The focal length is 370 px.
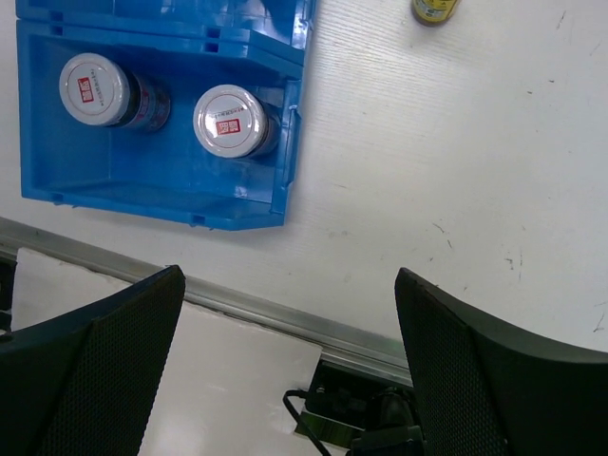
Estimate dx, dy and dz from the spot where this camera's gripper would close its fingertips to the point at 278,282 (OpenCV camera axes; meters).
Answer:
(-0.024, 0.042, 0.296)

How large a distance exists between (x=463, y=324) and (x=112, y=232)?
46.3 cm

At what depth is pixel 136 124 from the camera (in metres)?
0.372

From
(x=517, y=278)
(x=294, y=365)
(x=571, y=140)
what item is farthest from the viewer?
(x=294, y=365)

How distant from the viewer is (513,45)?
0.364 m

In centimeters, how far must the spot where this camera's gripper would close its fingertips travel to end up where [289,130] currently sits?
23.5

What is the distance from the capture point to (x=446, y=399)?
0.095 meters

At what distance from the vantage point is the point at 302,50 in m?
0.338

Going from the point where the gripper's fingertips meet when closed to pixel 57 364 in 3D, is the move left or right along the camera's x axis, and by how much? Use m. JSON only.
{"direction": "left", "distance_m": 0.043}

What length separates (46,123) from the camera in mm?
339

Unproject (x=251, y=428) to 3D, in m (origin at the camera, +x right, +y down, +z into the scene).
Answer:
(-0.070, 0.256, 0.485)

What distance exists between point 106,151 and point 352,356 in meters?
0.379

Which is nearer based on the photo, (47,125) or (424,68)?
(47,125)

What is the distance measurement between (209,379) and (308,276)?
0.191 meters

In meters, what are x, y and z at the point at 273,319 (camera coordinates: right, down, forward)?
(-0.038, 0.105, 0.456)

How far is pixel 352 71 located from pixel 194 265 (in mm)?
287

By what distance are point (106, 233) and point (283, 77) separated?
294 millimetres

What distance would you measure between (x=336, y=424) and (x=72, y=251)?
403 millimetres

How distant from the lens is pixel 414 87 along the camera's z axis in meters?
0.383

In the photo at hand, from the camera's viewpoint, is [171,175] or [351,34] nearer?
[351,34]

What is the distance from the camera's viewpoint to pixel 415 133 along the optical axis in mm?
392

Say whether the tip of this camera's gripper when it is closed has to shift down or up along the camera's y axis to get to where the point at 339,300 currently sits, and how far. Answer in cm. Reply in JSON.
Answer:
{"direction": "down", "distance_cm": 6.3}

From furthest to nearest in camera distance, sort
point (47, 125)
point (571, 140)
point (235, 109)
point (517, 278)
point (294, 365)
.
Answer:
point (294, 365), point (517, 278), point (571, 140), point (47, 125), point (235, 109)

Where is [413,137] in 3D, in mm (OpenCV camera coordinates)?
(116, -102, 393)

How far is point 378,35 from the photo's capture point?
1.241 ft

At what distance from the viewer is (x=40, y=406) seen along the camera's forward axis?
0.069m

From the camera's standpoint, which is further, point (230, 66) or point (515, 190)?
point (515, 190)
